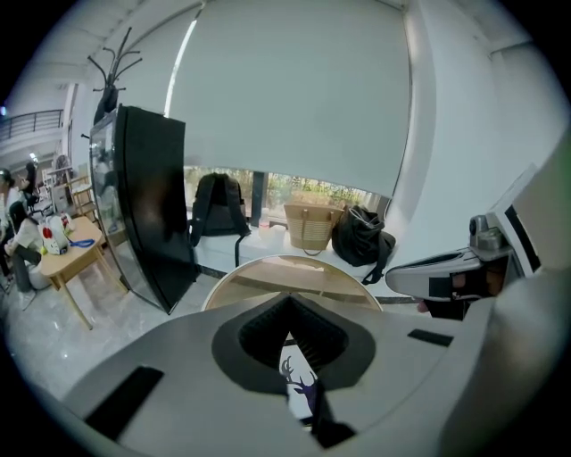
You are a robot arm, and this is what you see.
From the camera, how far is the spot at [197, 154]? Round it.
Close to 75 centimetres.
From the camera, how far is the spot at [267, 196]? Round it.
Close to 101 centimetres.
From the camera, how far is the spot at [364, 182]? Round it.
Close to 74 centimetres.
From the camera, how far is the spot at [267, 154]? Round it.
Close to 73 centimetres.
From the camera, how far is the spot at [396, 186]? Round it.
Close to 75 centimetres.
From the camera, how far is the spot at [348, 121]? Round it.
Close to 62 centimetres.
